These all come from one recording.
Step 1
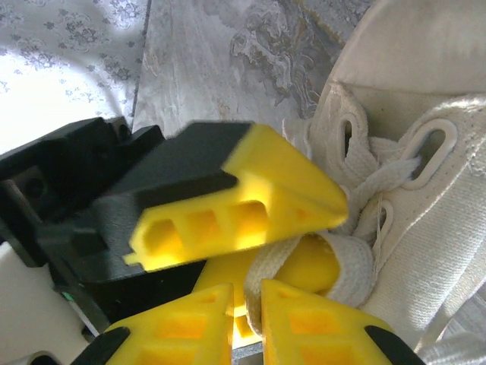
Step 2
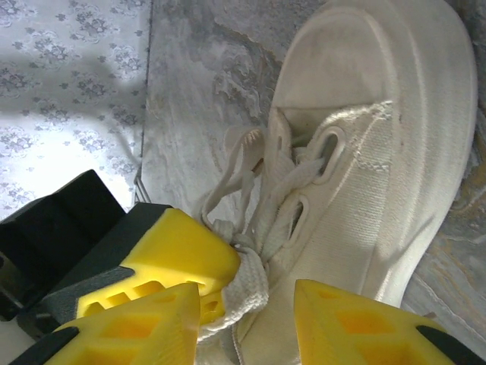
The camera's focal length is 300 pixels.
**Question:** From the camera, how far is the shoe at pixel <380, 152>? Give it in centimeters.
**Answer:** Roughly 10.6 centimeters from the viewpoint.

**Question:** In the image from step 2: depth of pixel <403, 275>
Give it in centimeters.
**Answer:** Estimated at 12.8 centimeters.

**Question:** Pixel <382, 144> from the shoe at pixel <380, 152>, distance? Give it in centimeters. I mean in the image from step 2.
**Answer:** The distance is about 0.3 centimeters.

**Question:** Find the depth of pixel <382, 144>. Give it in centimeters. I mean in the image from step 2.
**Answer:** That's 10.6 centimeters.

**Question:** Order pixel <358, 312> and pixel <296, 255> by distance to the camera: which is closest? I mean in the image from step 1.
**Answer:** Pixel <358, 312> is closer.

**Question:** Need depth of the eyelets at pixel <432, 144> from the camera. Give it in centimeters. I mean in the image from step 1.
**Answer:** Maybe 9.2 centimeters.

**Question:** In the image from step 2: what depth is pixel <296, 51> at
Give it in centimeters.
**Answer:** Approximately 13.6 centimeters.

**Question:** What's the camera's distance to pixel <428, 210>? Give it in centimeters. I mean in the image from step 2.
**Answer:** The camera is 11.5 centimeters from pixel <428, 210>.

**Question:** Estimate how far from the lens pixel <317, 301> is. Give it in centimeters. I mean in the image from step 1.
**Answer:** Pixel <317, 301> sits about 7.5 centimeters away.

